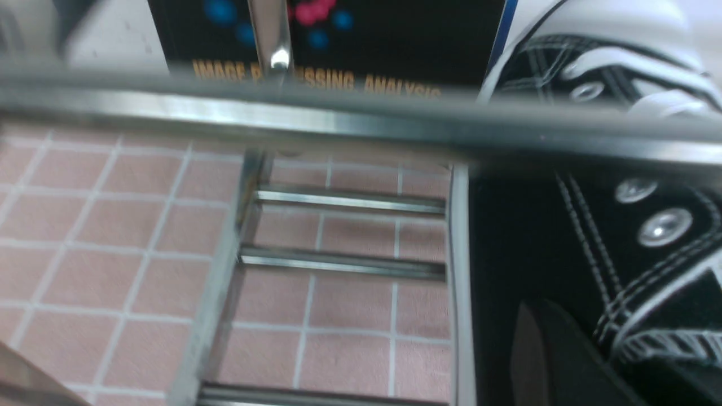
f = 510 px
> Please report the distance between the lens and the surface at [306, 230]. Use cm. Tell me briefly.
From the viewpoint of this photo, the surface at [306, 230] is 30.9 centimetres away.
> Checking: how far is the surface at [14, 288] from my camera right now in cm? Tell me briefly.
In camera coordinates, the surface at [14, 288] has a depth of 28.0 centimetres.
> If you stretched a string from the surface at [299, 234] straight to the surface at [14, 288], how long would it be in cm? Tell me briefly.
The distance separating the surface at [299, 234] and the surface at [14, 288] is roughly 15.8 centimetres.
